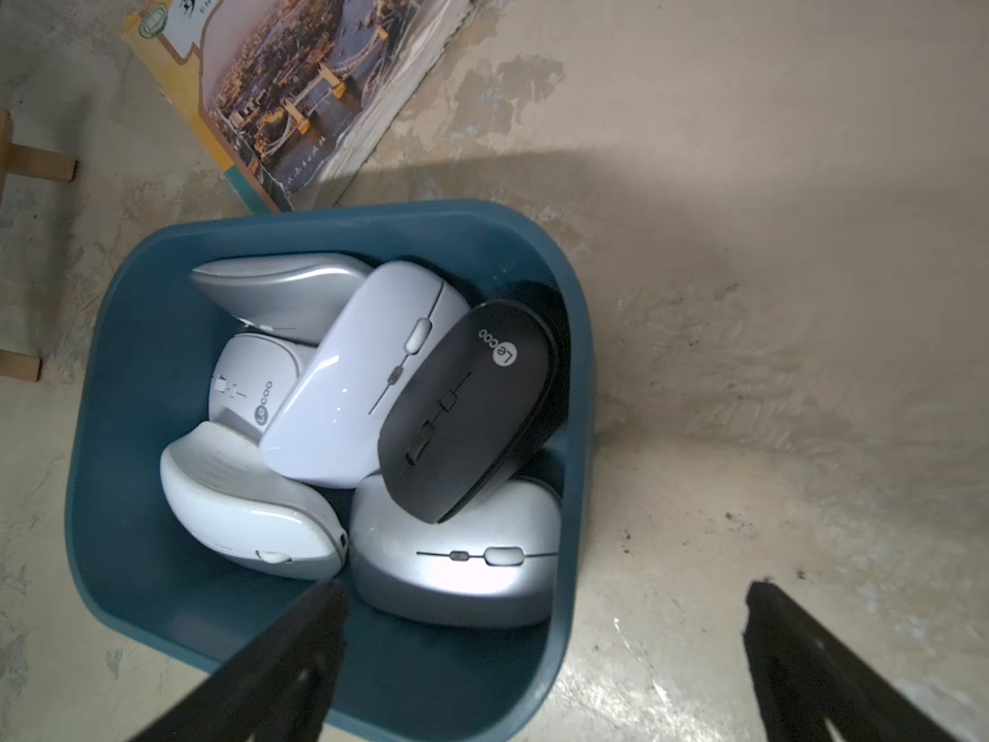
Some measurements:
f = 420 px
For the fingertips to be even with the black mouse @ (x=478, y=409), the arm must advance 2.9 inches.
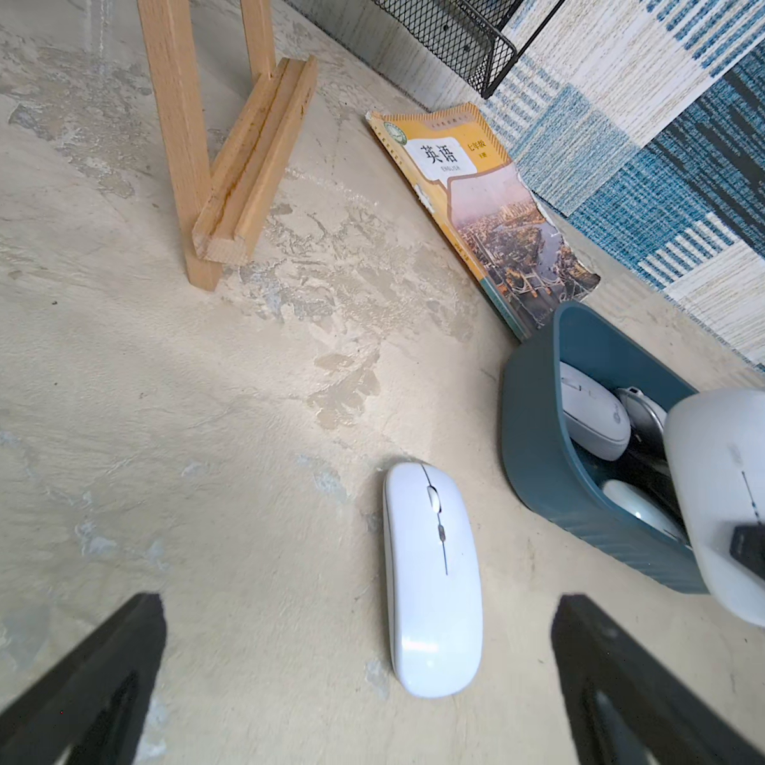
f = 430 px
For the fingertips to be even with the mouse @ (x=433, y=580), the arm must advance 3.4 inches.
